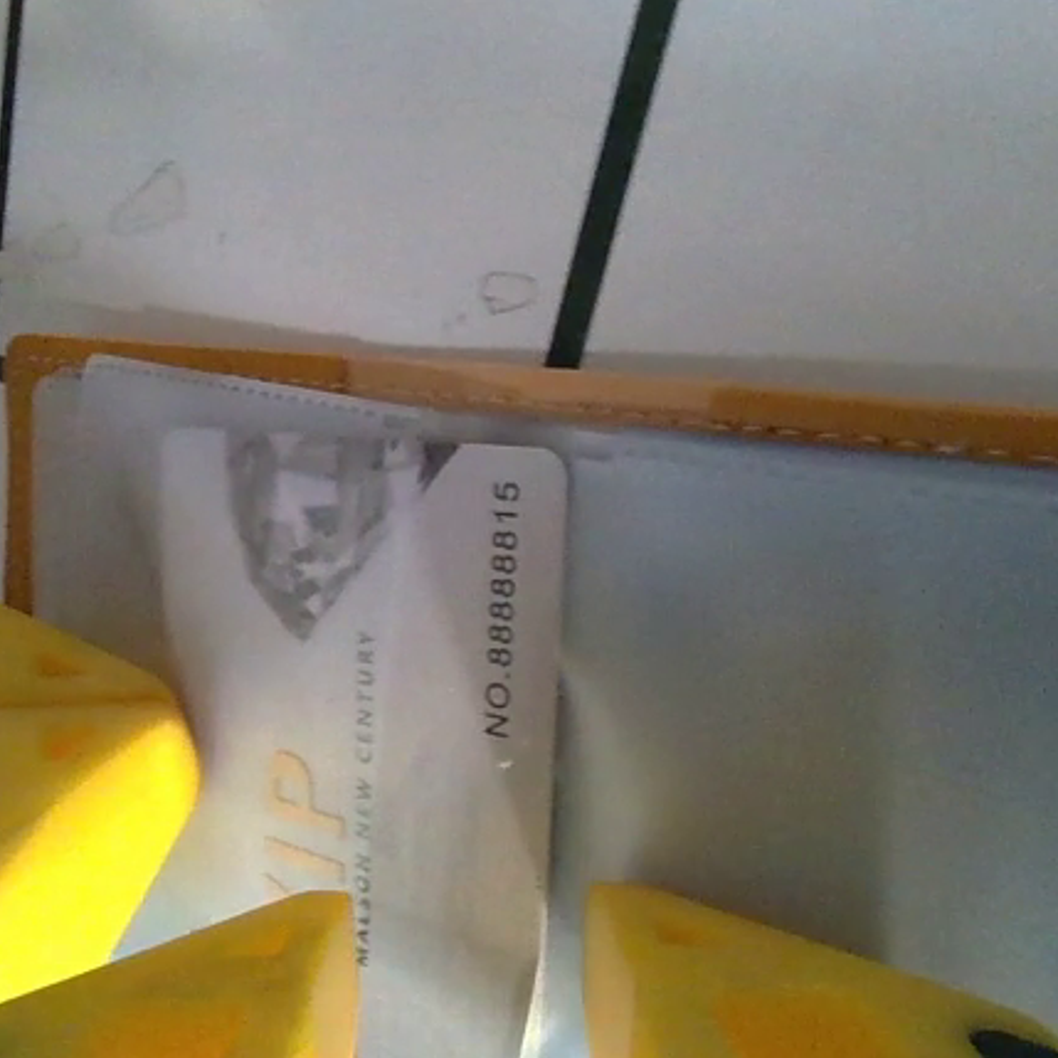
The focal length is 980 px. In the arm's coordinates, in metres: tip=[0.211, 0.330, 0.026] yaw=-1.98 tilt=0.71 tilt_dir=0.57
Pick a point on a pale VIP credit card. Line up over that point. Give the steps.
Pale VIP credit card: pixel (361, 588)
Spot straight below the gripper: (508, 912)
Offset right in the picture ≈ -0.015 m
Offset up in the picture ≈ 0.033 m
Picture right, in the arm's axes = (cos(yaw), sin(yaw)) = (cos(-1.98), sin(-1.98)) = (-0.398, -0.917)
Picture up, in the arm's axes = (-sin(yaw), cos(yaw)) = (0.917, -0.398)
Move = offset right × picture right + offset up × picture up = -0.015 × (-0.398, -0.917) + 0.033 × (0.917, -0.398) = (0.036, 0.001) m
New position = tip + move = (0.211, 0.330) + (0.036, 0.001) = (0.247, 0.331) m
Length of the move = √(0.036² + 0.001²) = 0.036 m
Lined up already (within 0.02 m)? 0.036 ≥ 0.02, so no
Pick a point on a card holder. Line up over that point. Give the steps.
Card holder: pixel (898, 711)
Spot straight below the gripper: (508, 912)
Offset right in the picture ≈ 0.037 m
Offset up in the picture ≈ 0.024 m
Picture right, in the arm's axes = (cos(yaw), sin(yaw)) = (cos(-1.98), sin(-1.98)) = (-0.398, -0.917)
Picture up, in the arm's axes = (-sin(yaw), cos(yaw)) = (0.917, -0.398)
Move = offset right × picture right + offset up × picture up = 0.037 × (-0.398, -0.917) + 0.024 × (0.917, -0.398) = (0.007, -0.043) m
New position = tip + move = (0.211, 0.330) + (0.007, -0.043) = (0.218, 0.287) m
Length of the move = √(0.007² + (-0.043)²) = 0.044 m
Lined up already (within 0.02 m)? 0.044 ≥ 0.02, so no
